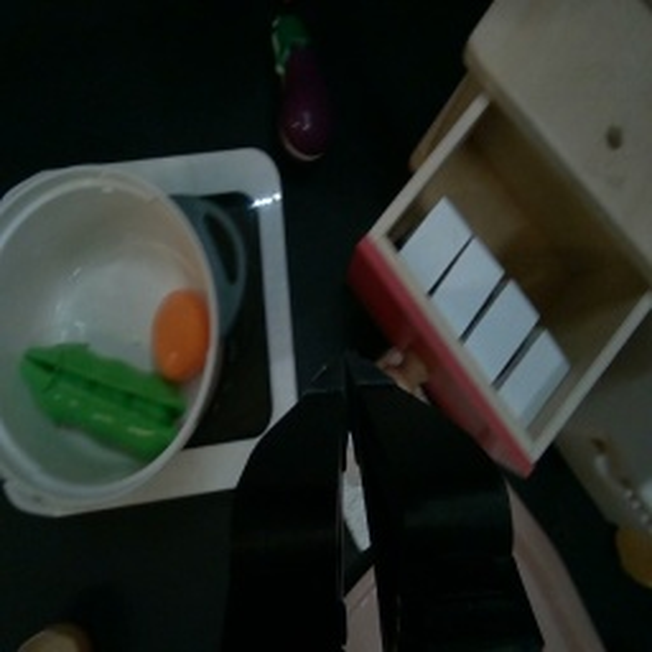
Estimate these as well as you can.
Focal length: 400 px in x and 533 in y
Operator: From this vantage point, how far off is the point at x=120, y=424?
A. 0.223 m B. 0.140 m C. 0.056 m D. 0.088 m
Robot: A
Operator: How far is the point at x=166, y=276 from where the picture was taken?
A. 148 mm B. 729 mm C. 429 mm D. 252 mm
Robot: D
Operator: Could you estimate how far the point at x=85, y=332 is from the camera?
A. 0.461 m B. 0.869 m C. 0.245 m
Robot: C
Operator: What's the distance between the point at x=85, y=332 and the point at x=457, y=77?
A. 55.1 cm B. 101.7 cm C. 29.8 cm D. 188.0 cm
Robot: C
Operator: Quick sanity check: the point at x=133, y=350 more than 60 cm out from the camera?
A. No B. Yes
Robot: A
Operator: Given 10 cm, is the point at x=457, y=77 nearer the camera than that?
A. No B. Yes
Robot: A
